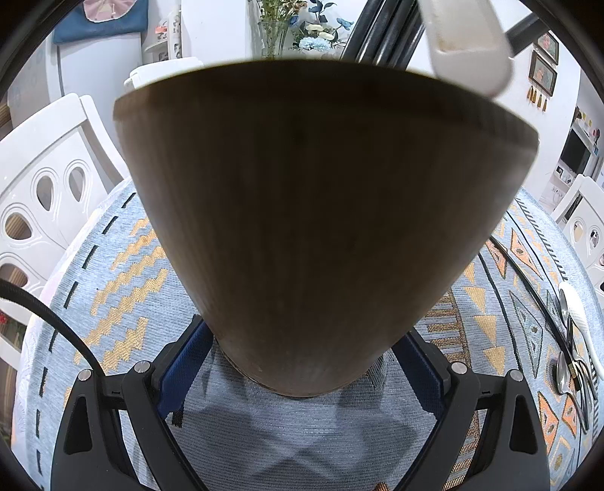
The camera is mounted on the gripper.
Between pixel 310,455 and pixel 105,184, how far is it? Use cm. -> 42.1cm.
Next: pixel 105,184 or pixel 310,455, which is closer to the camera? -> Pixel 310,455.
